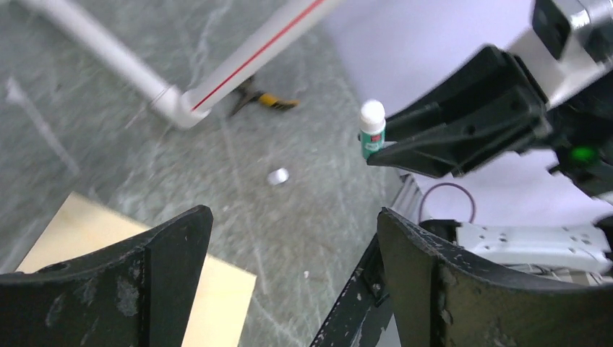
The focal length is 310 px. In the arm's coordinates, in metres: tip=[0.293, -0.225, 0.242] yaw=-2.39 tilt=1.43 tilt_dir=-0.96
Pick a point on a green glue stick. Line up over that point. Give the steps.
Green glue stick: at (373, 111)
Going straight down, the gripper lands at: (128, 271)
Offset right in the image ≈ 0.061 m
Offset up in the image ≈ 0.088 m
Image right, in the arm's axes = (cos(yaw), sin(yaw)) = (cos(-2.39), sin(-2.39)) = (-0.731, -0.683)
Image up, in the arm's axes = (-sin(yaw), cos(yaw)) = (0.683, -0.731)
Move = offset right × image right + offset up × image up = 0.061 × (-0.731, -0.683) + 0.088 × (0.683, -0.731) = (0.016, -0.106) m
Goal = tip + move = (0.293, -0.225) + (0.016, -0.106) = (0.309, -0.331) m
Length of the move = √(0.016² + (-0.106)²) = 0.107 m
Lined up before the move (within 0.02 m)? 0.107 ≥ 0.02, so no
